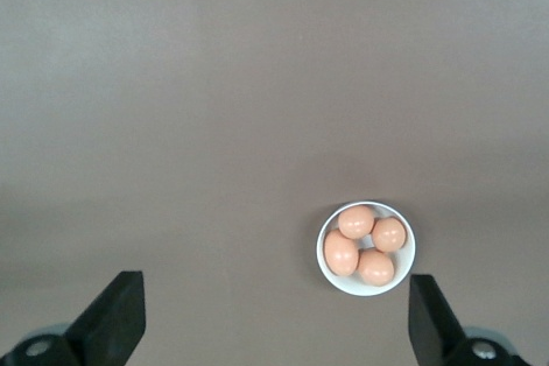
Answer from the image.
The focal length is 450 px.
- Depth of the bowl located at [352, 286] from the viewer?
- ~55.1 centimeters
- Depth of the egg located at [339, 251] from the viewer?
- ~54.2 centimeters
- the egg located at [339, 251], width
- ~4.1 centimeters
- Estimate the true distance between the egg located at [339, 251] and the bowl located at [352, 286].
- ~5.0 centimeters
